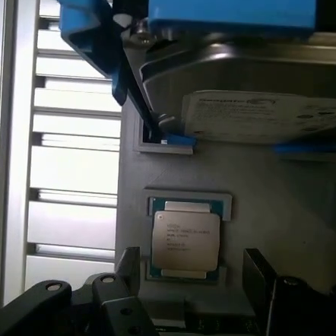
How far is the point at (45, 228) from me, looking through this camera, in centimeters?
Estimated at 21.3 centimeters.
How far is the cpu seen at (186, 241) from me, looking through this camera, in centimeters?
Estimated at 18.8 centimeters.
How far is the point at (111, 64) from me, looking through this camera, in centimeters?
Estimated at 6.7 centimeters.
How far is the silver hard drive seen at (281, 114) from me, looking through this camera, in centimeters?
Estimated at 10.2 centimeters.
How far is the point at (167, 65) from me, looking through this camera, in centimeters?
Estimated at 6.5 centimeters.
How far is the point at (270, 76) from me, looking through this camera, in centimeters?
Estimated at 6.5 centimeters.
